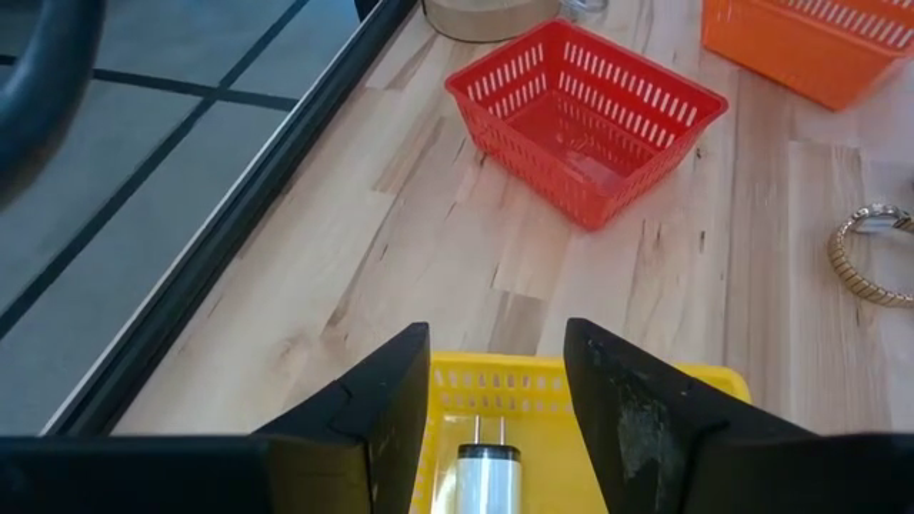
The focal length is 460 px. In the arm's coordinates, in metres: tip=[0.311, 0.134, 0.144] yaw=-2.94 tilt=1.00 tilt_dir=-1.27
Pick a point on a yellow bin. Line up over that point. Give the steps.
Yellow bin: pixel (490, 386)
Going straight down, the gripper lands at: (528, 478)
Gap right in the picture ≈ -0.014 m
Gap up in the picture ≈ 0.036 m
Picture right, in the arm's axes = (cos(yaw), sin(yaw)) = (cos(-2.94), sin(-2.94)) = (-0.980, -0.200)
Picture up, in the arm's axes = (-sin(yaw), cos(yaw)) = (0.200, -0.980)
Move = gap right × picture right + gap up × picture up = -0.014 × (-0.980, -0.200) + 0.036 × (0.200, -0.980) = (0.021, -0.032) m
Target = tip + move = (0.311, 0.134) + (0.021, -0.032) = (0.332, 0.102) m
Distance to move = √(0.021² + (-0.032)²) = 0.038 m
Lined up already (within 0.02 m)? 0.038 ≥ 0.02, so no
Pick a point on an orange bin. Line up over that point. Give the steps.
Orange bin: pixel (826, 44)
Going straight down, the gripper lands at: (528, 478)
Gap right in the picture ≈ 0.224 m
Gap up in the picture ≈ 0.251 m
Picture right, in the arm's axes = (cos(yaw), sin(yaw)) = (cos(-2.94), sin(-2.94)) = (-0.980, -0.200)
Picture up, in the arm's axes = (-sin(yaw), cos(yaw)) = (0.200, -0.980)
Move = gap right × picture right + gap up × picture up = 0.224 × (-0.980, -0.200) + 0.251 × (0.200, -0.980) = (-0.169, -0.291) m
Target = tip + move = (0.311, 0.134) + (-0.169, -0.291) = (0.142, -0.157) m
Distance to move = √((-0.169)² + (-0.291)²) = 0.337 m
Lined up already (within 0.02 m)? 0.337 ≥ 0.02, so no
